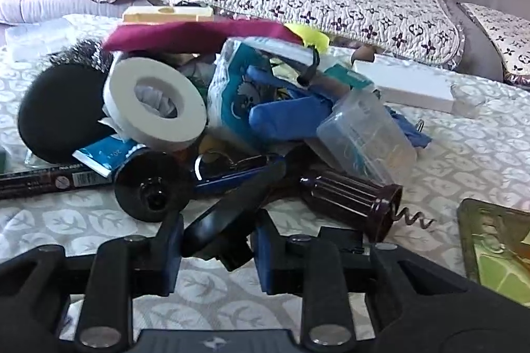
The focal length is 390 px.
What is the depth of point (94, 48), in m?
0.25
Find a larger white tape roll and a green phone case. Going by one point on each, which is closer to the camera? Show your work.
Larger white tape roll: pixel (160, 133), depth ≈ 17.0 cm
Green phone case: pixel (508, 250), depth ≈ 14.3 cm
Depths: 14.3 < 17.0
Closer to the camera: green phone case
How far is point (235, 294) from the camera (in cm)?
13.9
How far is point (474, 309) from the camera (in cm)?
5.5
